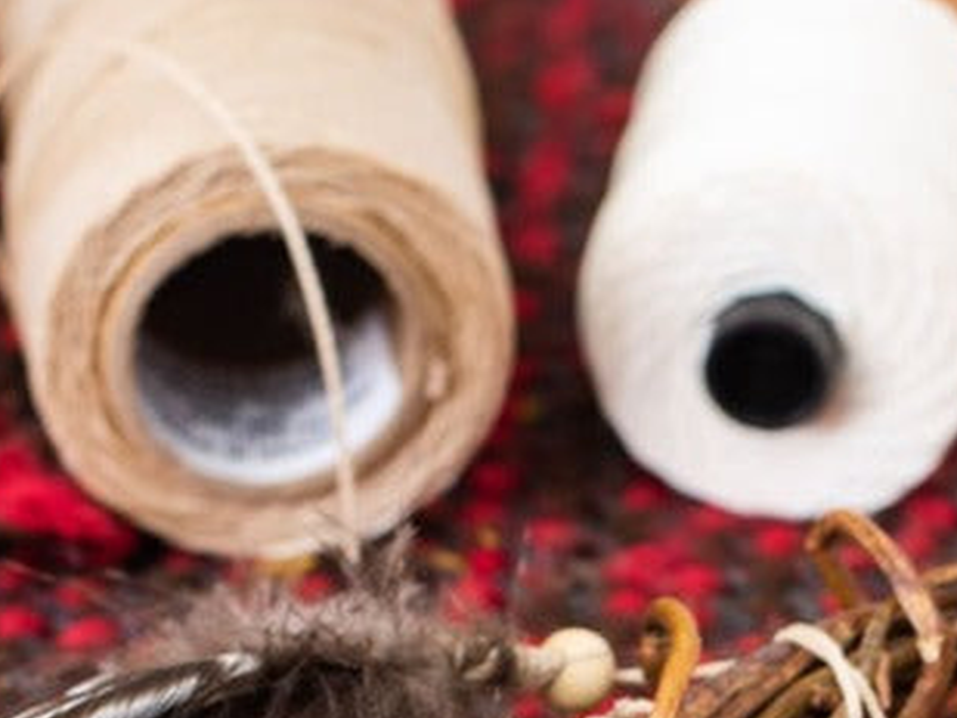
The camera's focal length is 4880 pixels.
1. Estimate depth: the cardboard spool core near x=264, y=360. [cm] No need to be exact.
It's 61 cm away.
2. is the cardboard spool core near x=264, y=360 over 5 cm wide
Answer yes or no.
no
